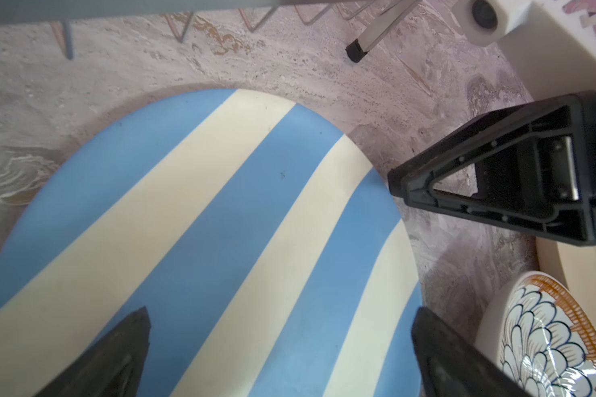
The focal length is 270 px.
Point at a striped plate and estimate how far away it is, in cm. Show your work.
Position in the image: (220, 214)
Opposite edges: (1, 251), (412, 251)
Span in the image = 412 − 1 = 411 px
True span ≈ 21.4 cm
Depth = focal length × true span / span in the image = 270 × 21.4 / 411 = 14.1 cm
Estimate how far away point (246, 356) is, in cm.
12.1
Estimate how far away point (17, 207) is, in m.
0.102
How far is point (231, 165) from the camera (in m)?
0.142
